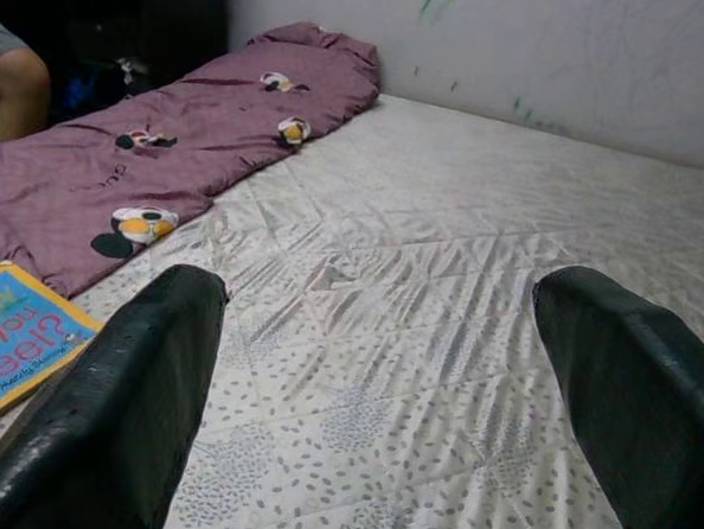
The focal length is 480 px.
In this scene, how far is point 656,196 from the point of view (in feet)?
3.52

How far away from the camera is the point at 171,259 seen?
0.70 m

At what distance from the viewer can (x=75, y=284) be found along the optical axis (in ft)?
2.04

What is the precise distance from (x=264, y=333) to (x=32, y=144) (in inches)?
26.40

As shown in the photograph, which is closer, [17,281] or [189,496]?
[189,496]

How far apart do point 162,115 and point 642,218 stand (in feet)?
3.42

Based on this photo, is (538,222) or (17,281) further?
(538,222)

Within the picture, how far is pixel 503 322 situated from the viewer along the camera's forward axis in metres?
0.66

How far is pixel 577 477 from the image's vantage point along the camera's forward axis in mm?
480

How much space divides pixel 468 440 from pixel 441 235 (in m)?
0.40

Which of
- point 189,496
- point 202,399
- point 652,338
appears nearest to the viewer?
point 652,338

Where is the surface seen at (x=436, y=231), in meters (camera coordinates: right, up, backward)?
(0.145, 0.057, -0.837)

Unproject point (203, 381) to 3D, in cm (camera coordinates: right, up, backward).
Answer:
(-2.8, -2.2, -9.2)

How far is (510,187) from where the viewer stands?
40.13 inches

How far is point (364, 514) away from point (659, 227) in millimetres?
838

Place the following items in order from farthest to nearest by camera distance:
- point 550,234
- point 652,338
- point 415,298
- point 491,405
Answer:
point 550,234 > point 415,298 > point 491,405 > point 652,338

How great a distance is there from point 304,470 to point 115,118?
919 millimetres

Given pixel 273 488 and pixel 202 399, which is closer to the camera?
pixel 202 399

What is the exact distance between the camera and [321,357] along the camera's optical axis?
568 millimetres

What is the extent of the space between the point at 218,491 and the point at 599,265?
26.81 inches

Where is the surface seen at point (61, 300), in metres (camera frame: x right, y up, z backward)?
(-0.352, -0.044, -0.581)

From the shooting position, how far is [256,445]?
468 mm

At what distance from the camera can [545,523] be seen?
43.7cm
